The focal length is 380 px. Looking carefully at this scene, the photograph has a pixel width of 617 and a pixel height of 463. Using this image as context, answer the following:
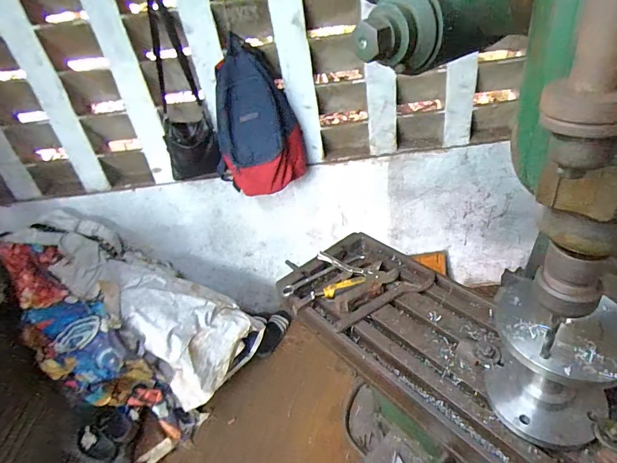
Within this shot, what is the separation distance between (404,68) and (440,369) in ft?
1.622

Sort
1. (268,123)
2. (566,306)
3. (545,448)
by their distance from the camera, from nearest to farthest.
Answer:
(566,306) → (545,448) → (268,123)

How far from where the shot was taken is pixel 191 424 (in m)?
1.636

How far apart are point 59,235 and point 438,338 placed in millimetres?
1545

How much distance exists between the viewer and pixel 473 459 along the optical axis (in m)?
0.557

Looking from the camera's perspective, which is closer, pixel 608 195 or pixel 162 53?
pixel 608 195

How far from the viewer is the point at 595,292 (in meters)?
0.362

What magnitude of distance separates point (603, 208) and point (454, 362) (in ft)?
1.458

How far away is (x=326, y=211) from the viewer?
5.773ft

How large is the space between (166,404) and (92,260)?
676mm

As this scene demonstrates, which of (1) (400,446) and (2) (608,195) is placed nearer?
(2) (608,195)

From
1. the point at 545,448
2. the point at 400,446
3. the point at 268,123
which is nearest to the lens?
the point at 545,448

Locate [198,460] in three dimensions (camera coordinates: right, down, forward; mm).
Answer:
(-432, 911, 1554)

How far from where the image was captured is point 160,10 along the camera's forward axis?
4.435ft

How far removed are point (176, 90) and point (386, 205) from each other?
1003 millimetres

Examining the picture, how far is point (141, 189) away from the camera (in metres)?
1.697

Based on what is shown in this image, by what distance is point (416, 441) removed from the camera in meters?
0.694

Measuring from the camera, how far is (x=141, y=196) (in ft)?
5.610

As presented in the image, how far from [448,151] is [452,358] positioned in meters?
1.141

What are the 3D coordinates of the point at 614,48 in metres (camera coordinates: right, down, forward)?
(0.161, -0.097, 0.187)

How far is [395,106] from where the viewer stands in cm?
147.7

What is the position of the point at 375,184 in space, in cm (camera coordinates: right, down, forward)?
(29.9, -21.1, 165.6)

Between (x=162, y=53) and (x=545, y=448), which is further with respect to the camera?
(x=162, y=53)
